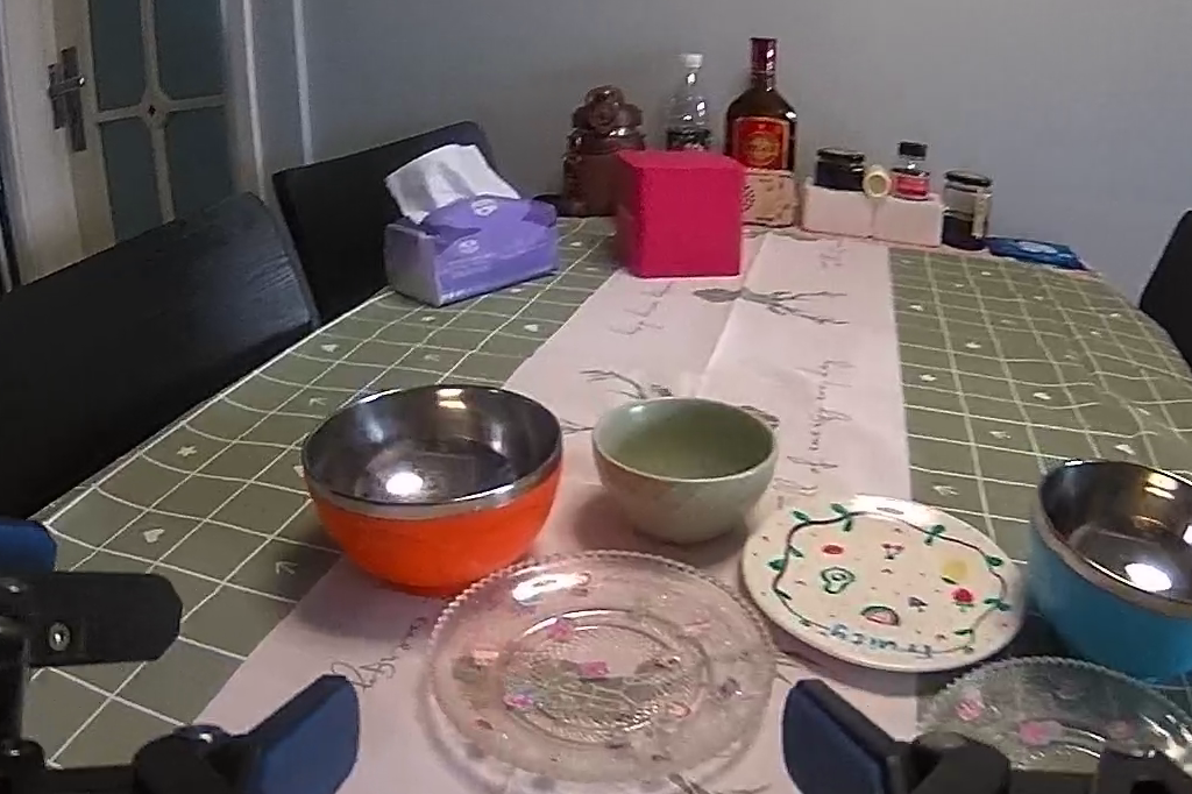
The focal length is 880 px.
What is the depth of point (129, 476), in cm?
54.0
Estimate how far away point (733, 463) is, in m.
0.495
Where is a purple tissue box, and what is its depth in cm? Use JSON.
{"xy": [468, 249], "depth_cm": 82.3}
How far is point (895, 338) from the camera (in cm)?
75.5
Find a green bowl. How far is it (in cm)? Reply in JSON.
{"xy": [688, 486], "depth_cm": 42.8}
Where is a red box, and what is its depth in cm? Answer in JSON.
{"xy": [681, 203], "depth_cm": 87.2}
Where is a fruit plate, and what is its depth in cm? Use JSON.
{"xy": [590, 665], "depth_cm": 38.9}
